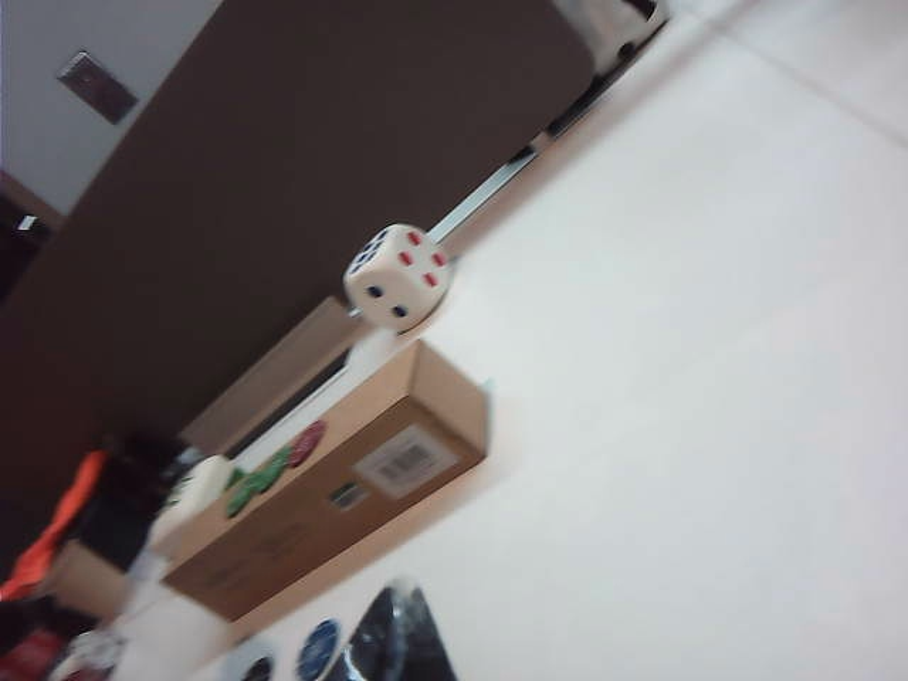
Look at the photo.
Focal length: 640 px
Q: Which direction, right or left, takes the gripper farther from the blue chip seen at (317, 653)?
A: Right
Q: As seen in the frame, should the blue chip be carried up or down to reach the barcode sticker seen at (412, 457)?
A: Up
